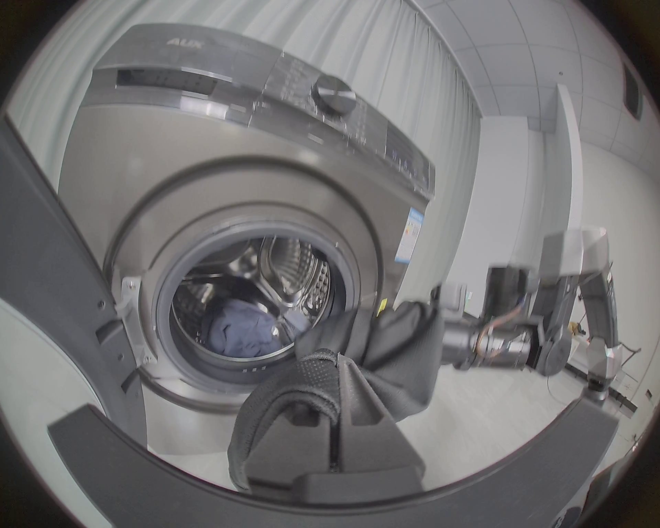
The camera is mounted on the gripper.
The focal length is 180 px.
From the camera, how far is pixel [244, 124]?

~0.142 meters.

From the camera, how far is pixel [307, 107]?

~0.160 meters.

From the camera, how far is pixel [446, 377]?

~0.821 meters.

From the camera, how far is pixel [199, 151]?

~0.132 meters.

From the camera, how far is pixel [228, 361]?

~0.305 meters.

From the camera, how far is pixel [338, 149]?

~0.204 meters.

